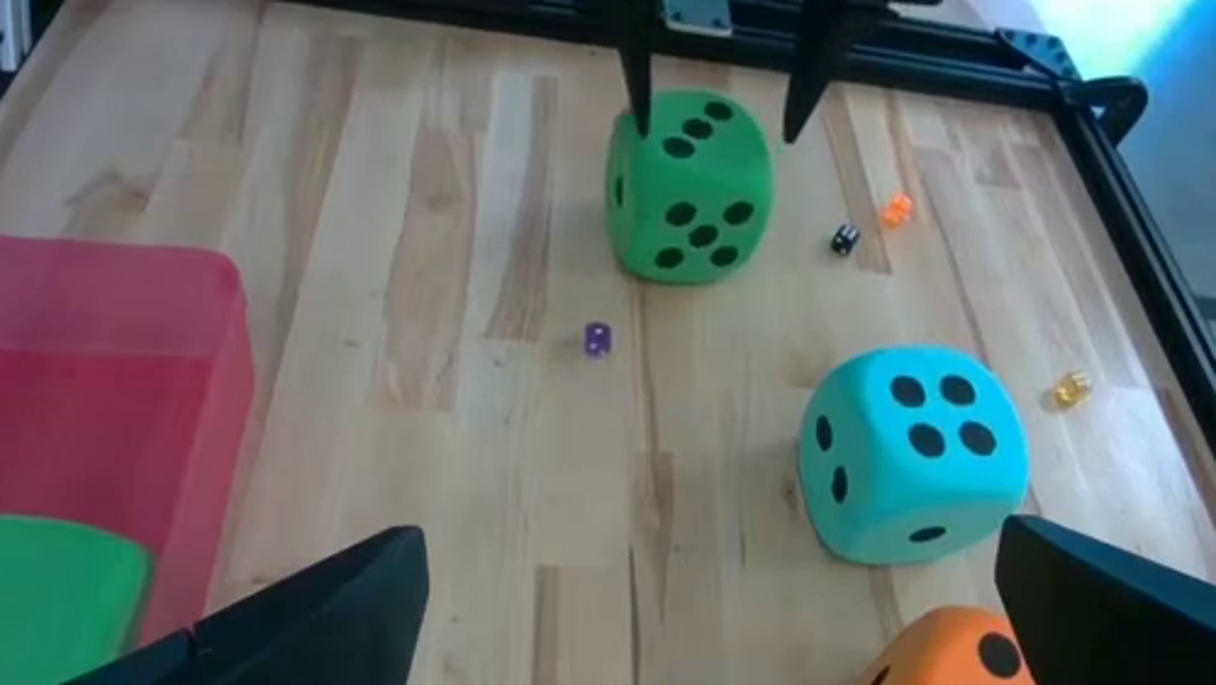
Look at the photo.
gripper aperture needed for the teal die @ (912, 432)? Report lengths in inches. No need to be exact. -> Around 4 in
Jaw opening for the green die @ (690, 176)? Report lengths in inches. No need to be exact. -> Around 4 in
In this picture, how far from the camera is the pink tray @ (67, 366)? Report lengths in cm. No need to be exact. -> Around 37 cm
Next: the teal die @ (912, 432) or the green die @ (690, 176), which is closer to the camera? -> The teal die
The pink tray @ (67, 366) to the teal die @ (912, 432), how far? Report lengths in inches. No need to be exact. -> Around 15 in
